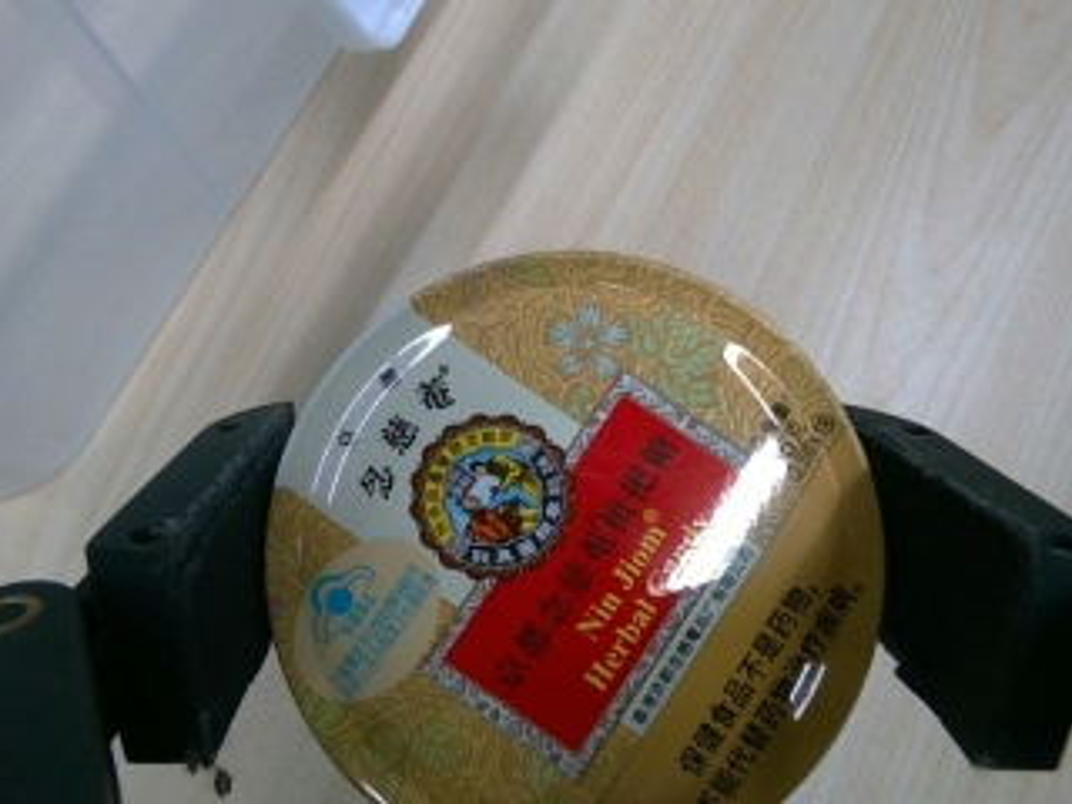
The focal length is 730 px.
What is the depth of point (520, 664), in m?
0.077
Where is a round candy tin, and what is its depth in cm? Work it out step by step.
Pixel: (571, 561)
Edges: (269, 525), (879, 525)
Apparent span = 879 - 269 = 610 px
Real span ~ 6.7 cm
Distance from the camera = focal length * real span / apparent span = 730 * 6.7 / 610 = 8.0 cm
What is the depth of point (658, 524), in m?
0.077
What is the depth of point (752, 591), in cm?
7.7
